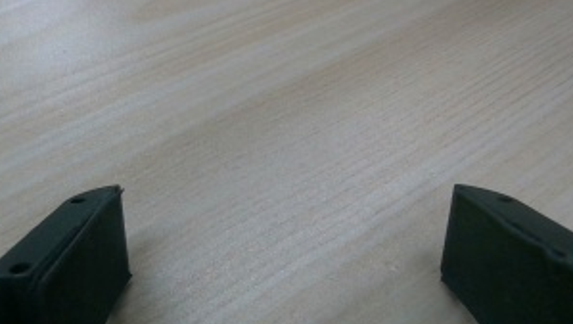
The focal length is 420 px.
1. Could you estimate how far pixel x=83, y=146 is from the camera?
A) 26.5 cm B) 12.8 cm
B
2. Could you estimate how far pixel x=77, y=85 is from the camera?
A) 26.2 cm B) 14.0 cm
B
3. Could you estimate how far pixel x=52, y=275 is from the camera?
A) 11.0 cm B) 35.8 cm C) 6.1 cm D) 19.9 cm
C
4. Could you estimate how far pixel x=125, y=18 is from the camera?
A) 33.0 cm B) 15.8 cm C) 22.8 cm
B
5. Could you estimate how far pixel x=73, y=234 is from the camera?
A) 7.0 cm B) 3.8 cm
A
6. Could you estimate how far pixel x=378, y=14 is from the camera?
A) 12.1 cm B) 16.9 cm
B
